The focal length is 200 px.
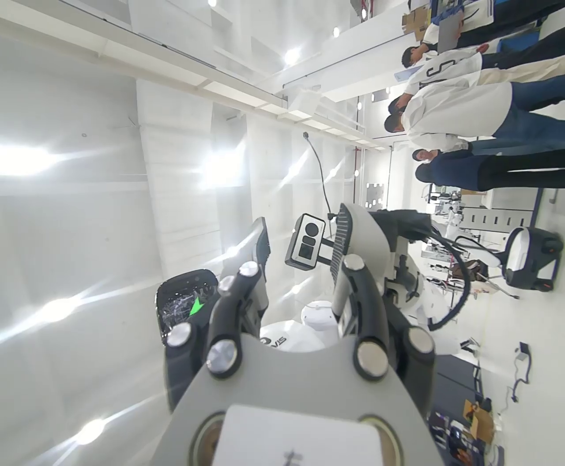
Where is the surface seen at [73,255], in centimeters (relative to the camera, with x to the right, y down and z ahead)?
(-408.5, 67.6, 356.3)

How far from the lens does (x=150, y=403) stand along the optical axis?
15.346 feet

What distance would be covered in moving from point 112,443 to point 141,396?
3.234ft

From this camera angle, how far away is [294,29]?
5271mm

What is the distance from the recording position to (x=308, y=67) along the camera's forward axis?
208.90 inches

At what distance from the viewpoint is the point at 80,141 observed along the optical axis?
11.249 ft

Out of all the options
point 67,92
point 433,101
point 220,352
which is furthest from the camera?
point 67,92

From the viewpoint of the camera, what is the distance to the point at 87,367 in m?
3.895

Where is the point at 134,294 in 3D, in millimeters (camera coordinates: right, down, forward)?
(-3594, 1672, 4297)

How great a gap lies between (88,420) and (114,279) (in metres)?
2.984

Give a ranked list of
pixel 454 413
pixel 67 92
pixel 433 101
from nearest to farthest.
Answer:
pixel 433 101
pixel 67 92
pixel 454 413

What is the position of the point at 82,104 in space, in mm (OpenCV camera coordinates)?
(-3725, -1941, 3366)

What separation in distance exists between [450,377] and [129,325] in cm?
714.1

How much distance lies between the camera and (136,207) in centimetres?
410.9

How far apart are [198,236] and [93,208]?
6.339ft

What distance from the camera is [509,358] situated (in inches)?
110.51

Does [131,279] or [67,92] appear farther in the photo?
[131,279]

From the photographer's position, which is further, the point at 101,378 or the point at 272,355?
the point at 101,378

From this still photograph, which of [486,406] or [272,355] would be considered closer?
[272,355]

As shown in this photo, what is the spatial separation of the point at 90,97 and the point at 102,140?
70.3cm

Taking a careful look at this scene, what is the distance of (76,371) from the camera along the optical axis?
12.431 feet

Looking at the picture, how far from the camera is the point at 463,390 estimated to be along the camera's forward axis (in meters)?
4.048

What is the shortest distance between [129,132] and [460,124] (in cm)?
526.8
